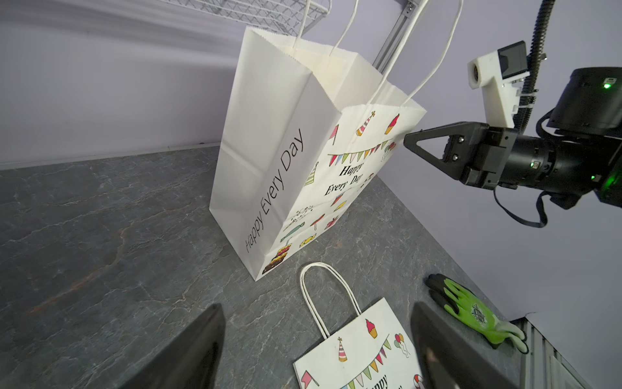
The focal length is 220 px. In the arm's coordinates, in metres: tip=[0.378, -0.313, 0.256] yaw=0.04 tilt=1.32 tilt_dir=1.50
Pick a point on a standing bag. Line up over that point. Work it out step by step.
Standing bag: pixel (269, 151)
Spot straight below the gripper: below the image
Gap right in the image ~ -0.032 m
Gap up in the image ~ 0.169 m
Image right, in the arm's axes = (cos(yaw), sin(yaw)) = (cos(0.04), sin(0.04)) = (0.999, 0.040)
Image up, in the arm's axes = (-sin(yaw), cos(yaw)) = (-0.040, 0.999)
Move = gap right * image right + gap up * image up = -0.032 * (0.999, 0.040) + 0.169 * (-0.040, 0.999) = (-0.039, 0.168) m
New position = tip + move = (0.378, -0.313) + (-0.039, 0.168) = (0.339, -0.145) m
Length of the move = sqrt((-0.039)**2 + 0.168**2) = 0.172 m
Lined up to begin with (within 0.02 m)? 0.172 >= 0.02, so no
